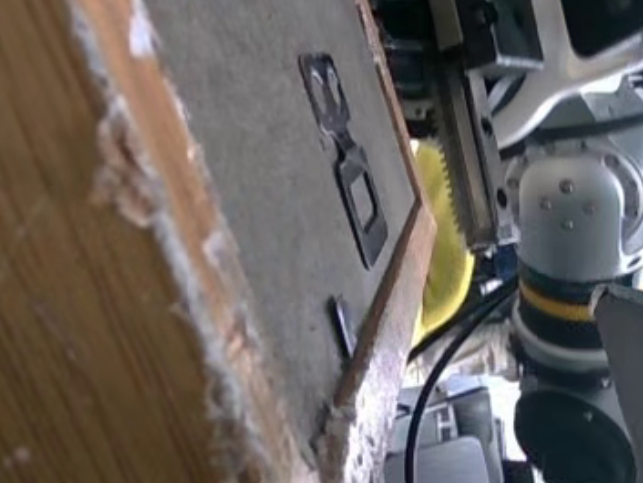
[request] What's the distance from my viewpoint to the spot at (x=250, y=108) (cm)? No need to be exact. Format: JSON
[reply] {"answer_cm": 8}
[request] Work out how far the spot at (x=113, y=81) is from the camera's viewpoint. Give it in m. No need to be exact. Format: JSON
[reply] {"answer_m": 0.05}
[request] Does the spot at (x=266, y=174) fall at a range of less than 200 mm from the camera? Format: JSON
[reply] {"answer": true}
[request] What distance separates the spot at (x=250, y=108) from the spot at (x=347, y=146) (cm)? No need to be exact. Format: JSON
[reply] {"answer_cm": 5}
